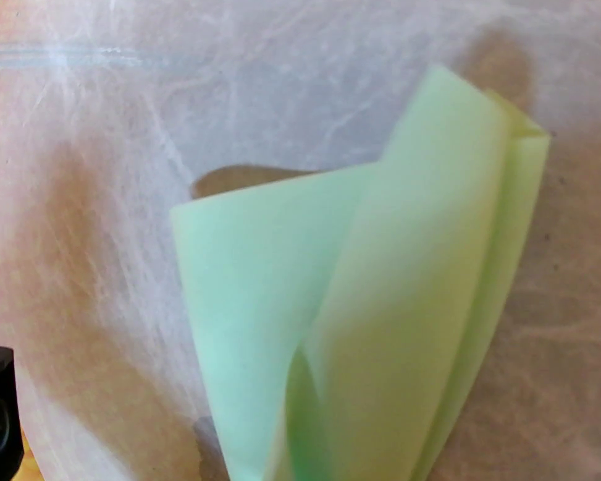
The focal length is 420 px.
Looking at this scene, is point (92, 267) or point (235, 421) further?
point (92, 267)

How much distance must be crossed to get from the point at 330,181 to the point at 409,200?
17 mm

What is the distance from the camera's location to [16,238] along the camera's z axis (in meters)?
0.24

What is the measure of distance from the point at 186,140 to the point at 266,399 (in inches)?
2.71

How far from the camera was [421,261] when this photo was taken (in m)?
0.07

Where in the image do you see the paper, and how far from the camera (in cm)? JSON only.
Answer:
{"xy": [381, 261], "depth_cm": 7.0}

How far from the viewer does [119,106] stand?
124mm

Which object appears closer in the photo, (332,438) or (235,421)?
(332,438)

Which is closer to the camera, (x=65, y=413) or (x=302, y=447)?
(x=302, y=447)

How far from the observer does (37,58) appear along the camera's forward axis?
7.29 inches

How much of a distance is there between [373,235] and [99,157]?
0.371ft

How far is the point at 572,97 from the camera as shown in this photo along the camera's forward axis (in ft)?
0.16

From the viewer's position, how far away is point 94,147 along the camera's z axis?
0.14 metres

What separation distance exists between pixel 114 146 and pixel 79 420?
0.18 m

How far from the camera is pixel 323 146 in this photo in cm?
7.8

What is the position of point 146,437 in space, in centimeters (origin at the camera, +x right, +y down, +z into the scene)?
(-6.5, 8.0, 14.9)

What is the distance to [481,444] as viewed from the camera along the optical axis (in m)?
0.06

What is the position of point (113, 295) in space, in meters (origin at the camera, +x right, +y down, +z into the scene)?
(-0.071, 0.019, 0.144)
